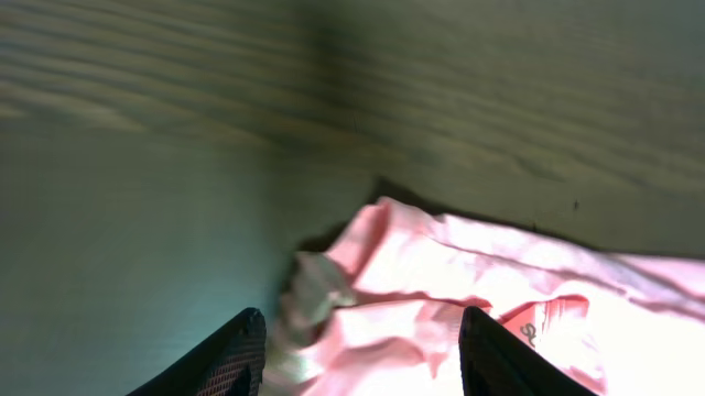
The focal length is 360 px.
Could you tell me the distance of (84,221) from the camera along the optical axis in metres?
0.196

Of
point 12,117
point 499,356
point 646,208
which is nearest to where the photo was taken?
point 499,356

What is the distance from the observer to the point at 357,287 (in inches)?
8.03

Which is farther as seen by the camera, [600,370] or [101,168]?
[600,370]

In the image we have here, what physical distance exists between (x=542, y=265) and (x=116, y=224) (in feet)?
0.857

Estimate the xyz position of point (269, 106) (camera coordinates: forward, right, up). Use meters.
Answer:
(0.221, -0.053, 0.057)

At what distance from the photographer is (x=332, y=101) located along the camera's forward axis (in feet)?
0.749

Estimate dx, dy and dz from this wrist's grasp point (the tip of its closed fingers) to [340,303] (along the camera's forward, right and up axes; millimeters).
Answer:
(96, -7, -22)

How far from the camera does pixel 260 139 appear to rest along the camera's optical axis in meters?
0.218

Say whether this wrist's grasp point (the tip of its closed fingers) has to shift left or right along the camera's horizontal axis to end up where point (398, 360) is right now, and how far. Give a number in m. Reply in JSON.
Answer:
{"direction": "right", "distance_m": 0.024}

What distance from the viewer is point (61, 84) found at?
20.0 centimetres

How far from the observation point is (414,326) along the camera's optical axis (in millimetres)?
197

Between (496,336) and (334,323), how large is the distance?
121 millimetres

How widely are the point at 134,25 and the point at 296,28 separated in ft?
0.312

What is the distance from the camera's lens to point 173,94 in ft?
0.691

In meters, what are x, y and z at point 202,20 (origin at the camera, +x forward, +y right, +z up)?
(0.217, -0.094, 0.109)

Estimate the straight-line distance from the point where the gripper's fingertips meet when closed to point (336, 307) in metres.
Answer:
0.098

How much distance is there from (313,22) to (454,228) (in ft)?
0.524

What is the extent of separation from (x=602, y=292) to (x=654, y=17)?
0.229 meters

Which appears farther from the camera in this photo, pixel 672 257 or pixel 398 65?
pixel 672 257

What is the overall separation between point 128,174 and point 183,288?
2.85 inches

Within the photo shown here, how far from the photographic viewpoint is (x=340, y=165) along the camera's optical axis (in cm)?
22.6

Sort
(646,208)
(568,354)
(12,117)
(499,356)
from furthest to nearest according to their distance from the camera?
(646,208), (568,354), (12,117), (499,356)

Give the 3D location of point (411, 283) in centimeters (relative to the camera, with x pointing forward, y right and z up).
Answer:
(20.9, 3.2, -4.9)

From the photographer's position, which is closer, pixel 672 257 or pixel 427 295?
pixel 427 295

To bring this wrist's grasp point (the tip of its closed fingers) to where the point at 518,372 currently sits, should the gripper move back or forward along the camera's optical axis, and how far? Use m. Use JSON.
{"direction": "back", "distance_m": 0.034}

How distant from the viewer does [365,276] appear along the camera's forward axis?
0.673 feet
